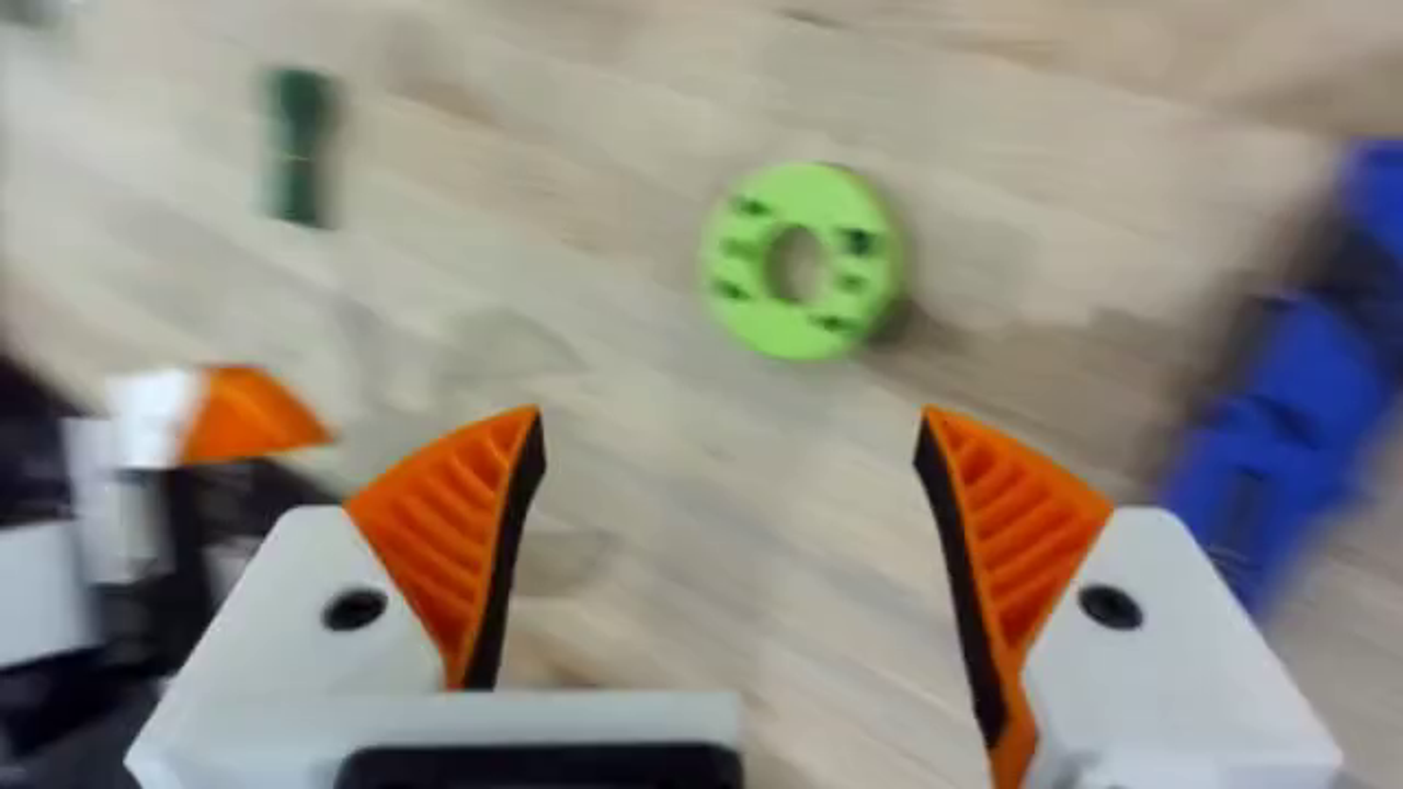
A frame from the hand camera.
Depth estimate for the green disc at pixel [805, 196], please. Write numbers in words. three hundred forty-five millimetres
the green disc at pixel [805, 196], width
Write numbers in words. ninety-one millimetres
